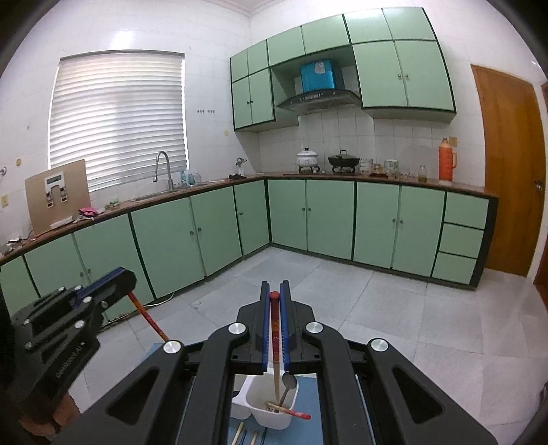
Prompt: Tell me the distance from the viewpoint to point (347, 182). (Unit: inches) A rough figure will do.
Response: 63 in

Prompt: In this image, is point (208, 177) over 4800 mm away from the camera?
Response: No

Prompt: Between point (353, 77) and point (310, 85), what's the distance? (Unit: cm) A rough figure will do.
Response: 51 cm

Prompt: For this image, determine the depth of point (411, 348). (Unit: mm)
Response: 842 mm

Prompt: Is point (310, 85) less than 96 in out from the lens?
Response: Yes

